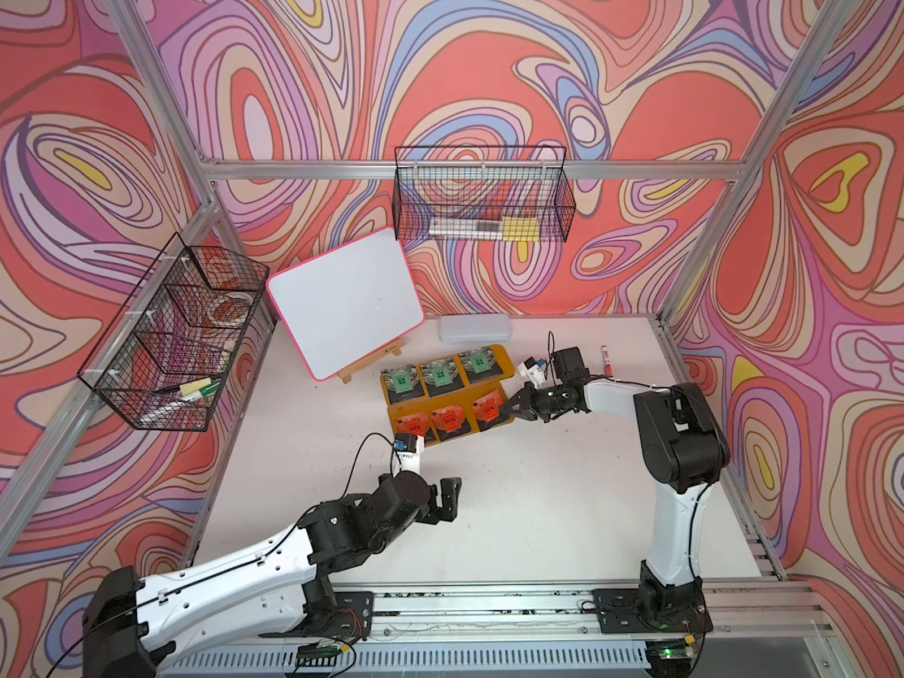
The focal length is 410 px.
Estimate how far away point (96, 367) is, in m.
0.641
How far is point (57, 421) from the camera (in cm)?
58.4
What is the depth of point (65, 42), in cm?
60.7
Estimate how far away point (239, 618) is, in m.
0.550
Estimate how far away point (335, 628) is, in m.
0.728
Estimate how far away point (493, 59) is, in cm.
78.6
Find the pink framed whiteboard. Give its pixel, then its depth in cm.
(327, 301), 91.4 cm
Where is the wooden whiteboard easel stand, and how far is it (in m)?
(346, 376), 1.042 m
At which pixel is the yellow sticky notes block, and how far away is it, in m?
(512, 226), 0.930 m
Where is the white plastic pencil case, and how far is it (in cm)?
(461, 328), 120.7 cm
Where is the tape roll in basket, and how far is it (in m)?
(234, 308), 0.886 m
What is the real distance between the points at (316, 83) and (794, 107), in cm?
92.6
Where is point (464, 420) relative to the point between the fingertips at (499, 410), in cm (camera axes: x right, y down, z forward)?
-8.2, 2.6, 1.6
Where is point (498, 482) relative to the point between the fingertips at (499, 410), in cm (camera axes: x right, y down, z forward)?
-1.1, 15.0, -6.8
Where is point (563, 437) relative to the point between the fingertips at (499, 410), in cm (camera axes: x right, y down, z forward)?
15.3, 6.4, 0.8
